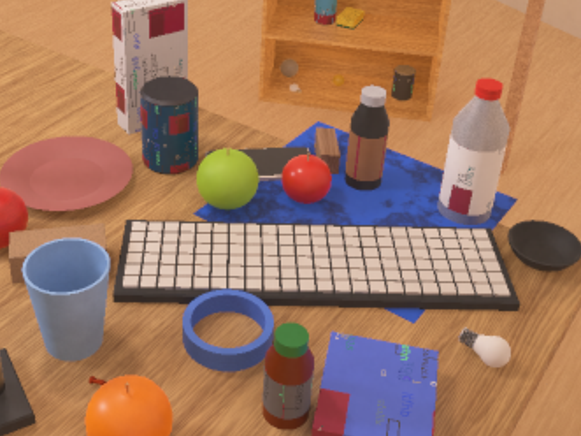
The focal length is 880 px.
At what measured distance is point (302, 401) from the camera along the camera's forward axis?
81.1 cm

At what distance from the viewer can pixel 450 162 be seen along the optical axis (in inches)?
41.82

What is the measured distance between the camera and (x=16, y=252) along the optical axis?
3.085ft

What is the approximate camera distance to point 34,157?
1132 mm

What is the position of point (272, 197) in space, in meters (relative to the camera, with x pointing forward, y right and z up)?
(1.111, -0.022, 0.026)

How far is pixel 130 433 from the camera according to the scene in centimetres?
74.2

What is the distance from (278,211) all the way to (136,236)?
0.184 metres

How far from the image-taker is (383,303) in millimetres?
958

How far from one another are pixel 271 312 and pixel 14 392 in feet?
0.862

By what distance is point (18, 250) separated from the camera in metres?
0.943

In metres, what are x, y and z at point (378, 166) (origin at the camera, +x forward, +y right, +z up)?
(1.118, 0.110, 0.066)

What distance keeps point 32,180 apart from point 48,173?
0.078 feet

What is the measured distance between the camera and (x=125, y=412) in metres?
0.745

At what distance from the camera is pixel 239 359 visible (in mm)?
870

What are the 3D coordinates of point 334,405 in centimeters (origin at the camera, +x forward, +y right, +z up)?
(81.8, 3.9, -16.8)

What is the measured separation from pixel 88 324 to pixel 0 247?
0.200 meters
